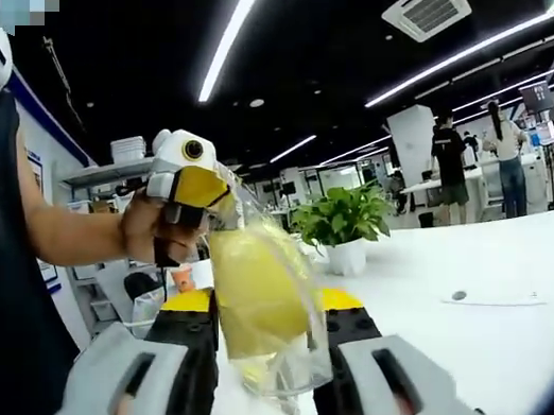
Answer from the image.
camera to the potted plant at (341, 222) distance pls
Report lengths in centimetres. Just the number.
69.1
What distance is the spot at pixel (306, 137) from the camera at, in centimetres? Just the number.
546.7
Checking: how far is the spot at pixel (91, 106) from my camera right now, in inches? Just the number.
78.3
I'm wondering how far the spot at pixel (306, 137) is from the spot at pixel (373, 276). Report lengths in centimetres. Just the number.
520.8
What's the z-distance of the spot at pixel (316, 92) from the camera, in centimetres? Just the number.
343.8
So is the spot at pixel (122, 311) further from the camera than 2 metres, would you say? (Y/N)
N
